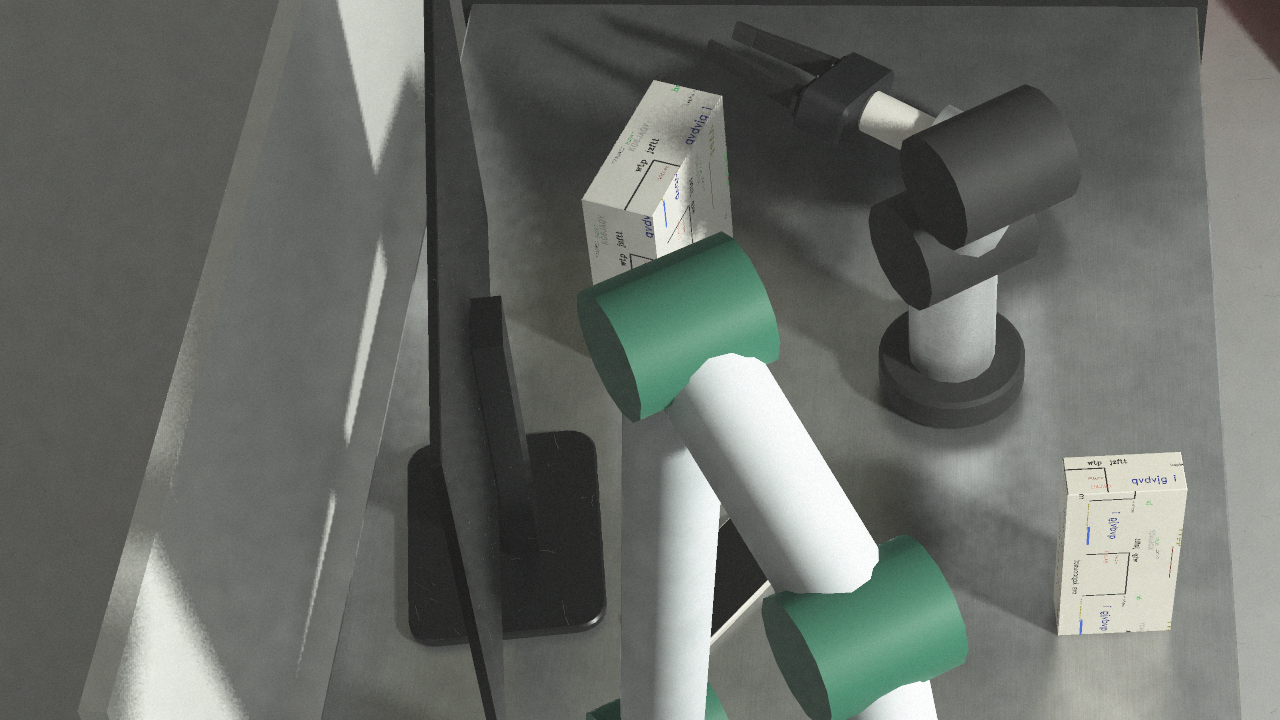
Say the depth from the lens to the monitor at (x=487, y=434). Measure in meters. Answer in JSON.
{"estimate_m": 2.16}
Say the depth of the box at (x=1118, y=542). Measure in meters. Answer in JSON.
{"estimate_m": 2.08}
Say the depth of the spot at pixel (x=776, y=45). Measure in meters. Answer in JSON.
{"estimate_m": 2.55}
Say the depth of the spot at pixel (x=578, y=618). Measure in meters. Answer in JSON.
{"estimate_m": 2.22}
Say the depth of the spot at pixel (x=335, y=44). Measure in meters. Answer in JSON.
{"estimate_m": 2.33}
